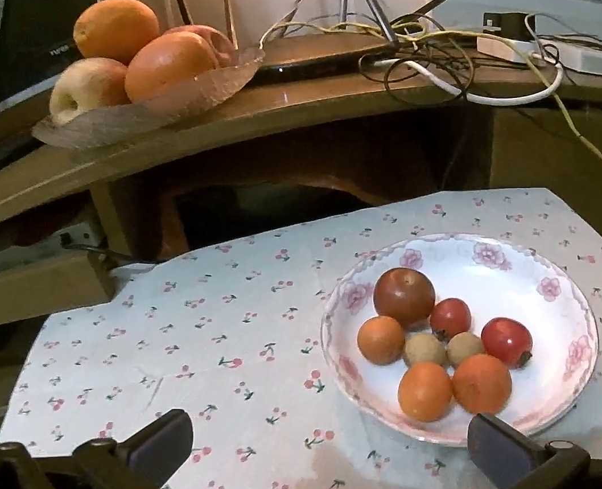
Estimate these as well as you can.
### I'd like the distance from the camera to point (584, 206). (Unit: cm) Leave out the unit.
43.6

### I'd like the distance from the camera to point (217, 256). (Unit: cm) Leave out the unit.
41.5

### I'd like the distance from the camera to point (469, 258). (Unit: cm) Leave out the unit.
31.3

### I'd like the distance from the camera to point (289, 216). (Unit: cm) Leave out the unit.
50.8

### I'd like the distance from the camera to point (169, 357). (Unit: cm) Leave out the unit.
31.3

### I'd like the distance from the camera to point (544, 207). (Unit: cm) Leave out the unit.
38.8

